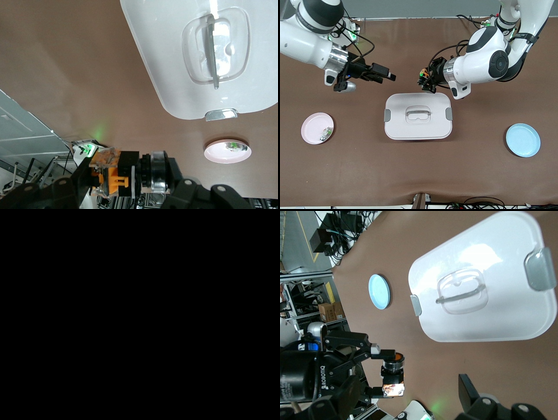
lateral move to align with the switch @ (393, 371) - left by 1.4 in
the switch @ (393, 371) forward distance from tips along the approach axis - 5.0 in
